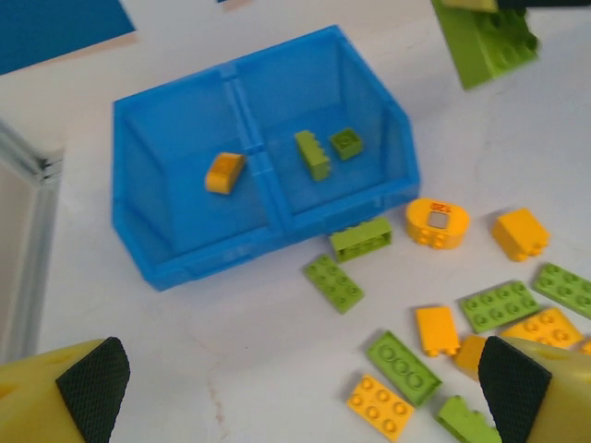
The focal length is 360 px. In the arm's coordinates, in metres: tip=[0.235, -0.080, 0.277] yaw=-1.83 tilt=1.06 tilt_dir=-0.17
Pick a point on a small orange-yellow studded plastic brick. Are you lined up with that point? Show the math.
Small orange-yellow studded plastic brick: at (372, 401)
Spot straight below the gripper: (353, 436)
Error right in the image ≈ 0.020 m
Error up in the image ≈ 0.024 m
Image right, in the arm's axes = (cos(yaw), sin(yaw)) = (cos(-1.83), sin(-1.83)) = (-0.256, -0.967)
Image up, in the arm's axes = (-sin(yaw), cos(yaw)) = (0.967, -0.256)
Move = error right × image right + error up × image up = 0.020 × (-0.256, -0.967) + 0.024 × (0.967, -0.256) = (0.018, -0.025) m
Goal = tip + move = (0.235, -0.080) + (0.018, -0.025) = (0.253, -0.105) m
Length of the move = √(0.018² + (-0.025)²) = 0.031 m
Lined up (within 0.02 m)? 0.031 ≥ 0.02, so no
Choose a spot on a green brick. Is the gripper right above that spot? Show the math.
Green brick: at (407, 373)
Spot straight below the gripper: (353, 436)
Error right in the image ≈ 0.054 m
Error up in the image ≈ 0.046 m
Image right, in the arm's axes = (cos(yaw), sin(yaw)) = (cos(-1.83), sin(-1.83)) = (-0.256, -0.967)
Image up, in the arm's axes = (-sin(yaw), cos(yaw)) = (0.967, -0.256)
Move = error right × image right + error up × image up = 0.054 × (-0.256, -0.967) + 0.046 × (0.967, -0.256) = (0.031, -0.064) m
Goal = tip + move = (0.235, -0.080) + (0.031, -0.064) = (0.266, -0.144) m
Length of the move = √(0.031² + (-0.064)²) = 0.071 m
Lined up (within 0.02 m)? 0.071 ≥ 0.02, so no
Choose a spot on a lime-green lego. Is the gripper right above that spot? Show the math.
Lime-green lego: at (489, 43)
Spot straight below the gripper: (353, 436)
Error right in the image ≈ 0.092 m
Error up in the image ≈ 0.142 m
Image right, in the arm's axes = (cos(yaw), sin(yaw)) = (cos(-1.83), sin(-1.83)) = (-0.256, -0.967)
Image up, in the arm's axes = (-sin(yaw), cos(yaw)) = (0.967, -0.256)
Move = error right × image right + error up × image up = 0.092 × (-0.256, -0.967) + 0.142 × (0.967, -0.256) = (0.114, -0.125) m
Goal = tip + move = (0.235, -0.080) + (0.114, -0.125) = (0.349, -0.205) m
Length of the move = √(0.114² + (-0.125)²) = 0.169 m
Lined up (within 0.02 m)? 0.169 ≥ 0.02, so no
